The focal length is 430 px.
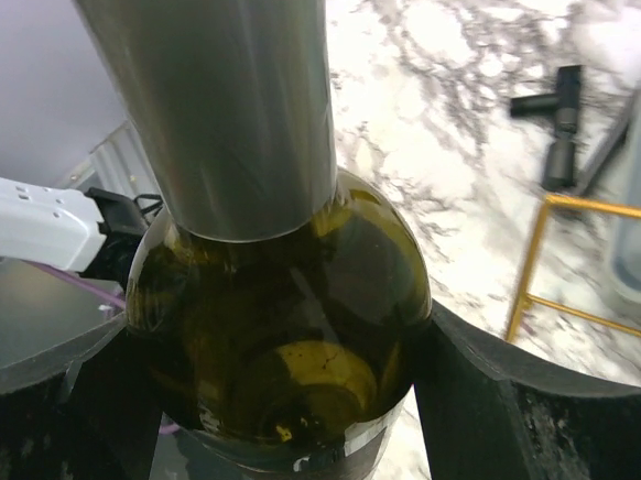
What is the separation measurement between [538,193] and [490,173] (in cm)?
4.8

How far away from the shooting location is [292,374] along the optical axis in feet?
0.294

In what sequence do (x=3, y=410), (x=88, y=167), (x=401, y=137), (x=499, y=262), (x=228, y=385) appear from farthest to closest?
(x=88, y=167) > (x=401, y=137) > (x=499, y=262) > (x=228, y=385) > (x=3, y=410)

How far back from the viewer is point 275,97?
64mm

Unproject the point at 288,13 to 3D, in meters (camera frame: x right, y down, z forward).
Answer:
(-0.004, -0.031, 0.058)

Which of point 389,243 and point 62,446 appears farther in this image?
point 389,243

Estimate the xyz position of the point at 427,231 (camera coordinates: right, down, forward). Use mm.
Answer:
(107, -8, 433)

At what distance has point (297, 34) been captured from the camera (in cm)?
6.1

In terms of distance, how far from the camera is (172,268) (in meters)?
0.092

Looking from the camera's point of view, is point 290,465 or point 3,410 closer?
point 3,410

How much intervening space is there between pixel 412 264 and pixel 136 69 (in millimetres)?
73

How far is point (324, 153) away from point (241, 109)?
0.067 ft

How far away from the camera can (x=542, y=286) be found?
1.244ft

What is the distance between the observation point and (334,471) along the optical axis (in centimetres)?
11.8

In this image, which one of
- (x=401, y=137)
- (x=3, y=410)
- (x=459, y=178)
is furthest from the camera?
(x=401, y=137)

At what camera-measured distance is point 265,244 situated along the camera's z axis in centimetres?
8.3

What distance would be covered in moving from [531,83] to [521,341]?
263 mm

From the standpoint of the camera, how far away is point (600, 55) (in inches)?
16.81

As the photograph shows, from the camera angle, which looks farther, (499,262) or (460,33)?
(460,33)

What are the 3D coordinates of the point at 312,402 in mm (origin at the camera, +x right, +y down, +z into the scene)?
(-2, 35, 92)

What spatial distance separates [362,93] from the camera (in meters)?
0.519

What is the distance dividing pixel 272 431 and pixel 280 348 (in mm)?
19

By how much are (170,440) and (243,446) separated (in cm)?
42.9
